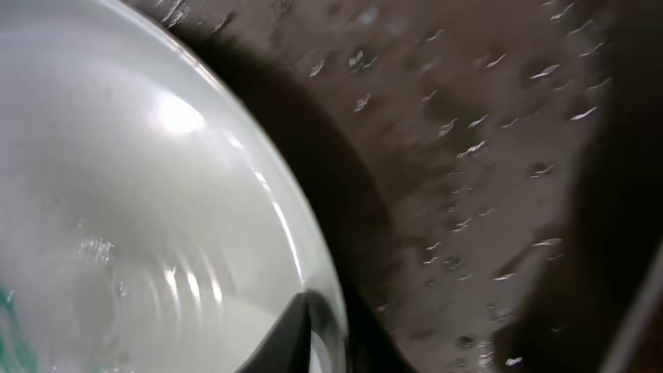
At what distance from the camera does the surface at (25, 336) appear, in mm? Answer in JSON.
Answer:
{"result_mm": 123}
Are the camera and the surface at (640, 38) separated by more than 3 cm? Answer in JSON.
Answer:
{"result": true}
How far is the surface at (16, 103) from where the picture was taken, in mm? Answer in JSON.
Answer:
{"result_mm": 103}
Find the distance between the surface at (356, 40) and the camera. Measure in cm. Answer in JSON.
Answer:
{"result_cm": 8.3}
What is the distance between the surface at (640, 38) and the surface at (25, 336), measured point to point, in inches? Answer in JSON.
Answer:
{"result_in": 8.2}
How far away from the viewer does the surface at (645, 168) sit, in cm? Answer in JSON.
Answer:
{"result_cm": 7.9}
